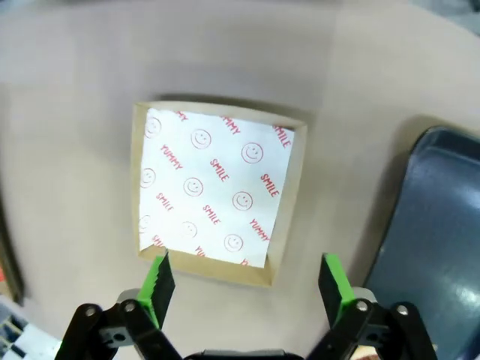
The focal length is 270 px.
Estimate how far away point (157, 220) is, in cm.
24.5
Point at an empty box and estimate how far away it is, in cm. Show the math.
Pixel: (211, 268)
Opposite edges: (132, 178), (294, 203)
Apparent span = √((294 − 132)² + (203 − 178)²) = 164 px
True span ≈ 14.1 cm
Distance = focal length × true span / apparent span = 270 × 14.1 / 164 = 23.2 cm
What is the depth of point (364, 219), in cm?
22.7
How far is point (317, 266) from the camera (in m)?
0.249
